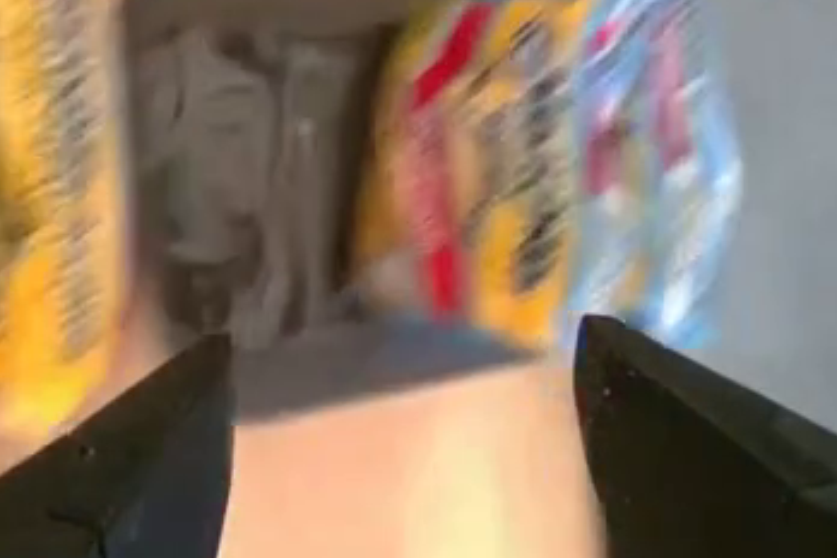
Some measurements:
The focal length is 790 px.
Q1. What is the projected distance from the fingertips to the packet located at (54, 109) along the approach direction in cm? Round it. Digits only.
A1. 9

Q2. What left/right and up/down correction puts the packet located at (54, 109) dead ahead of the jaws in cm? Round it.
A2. 7 left / 2 up

